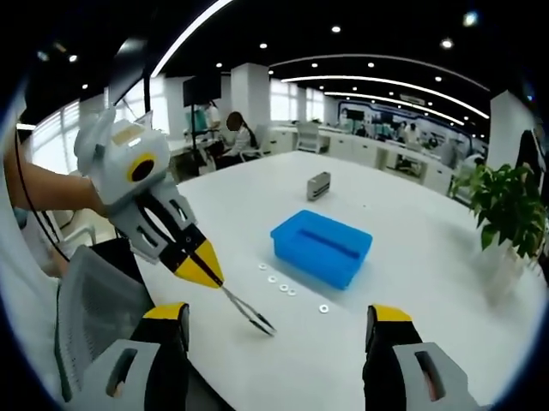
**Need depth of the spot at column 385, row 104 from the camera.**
The depth is 421.5cm.

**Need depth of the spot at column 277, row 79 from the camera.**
The depth is 450.0cm.

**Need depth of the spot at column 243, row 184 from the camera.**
The depth is 67.5cm.

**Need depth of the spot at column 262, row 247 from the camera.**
The depth is 37.4cm.

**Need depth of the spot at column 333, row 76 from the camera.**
The depth is 368.3cm.

